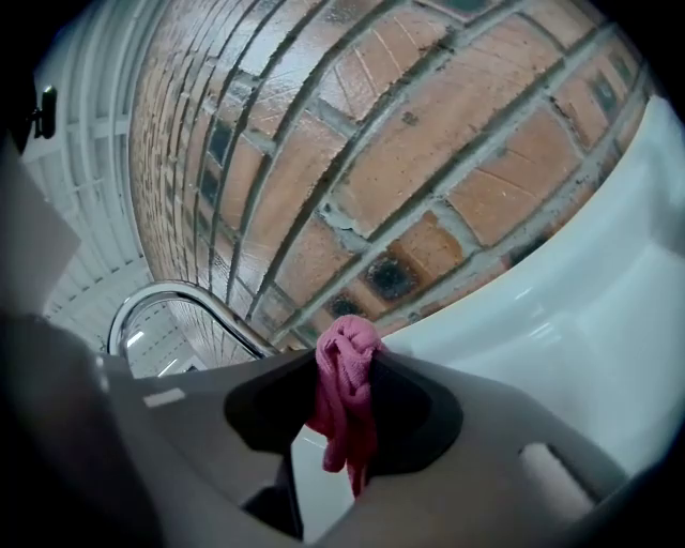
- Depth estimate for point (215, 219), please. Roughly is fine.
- 8 inches.
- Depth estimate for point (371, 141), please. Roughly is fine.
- 4 inches.
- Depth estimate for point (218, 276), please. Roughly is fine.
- 10 inches.
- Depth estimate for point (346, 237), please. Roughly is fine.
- 5 inches.
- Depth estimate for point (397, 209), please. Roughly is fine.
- 4 inches.
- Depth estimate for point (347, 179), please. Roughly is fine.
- 4 inches.
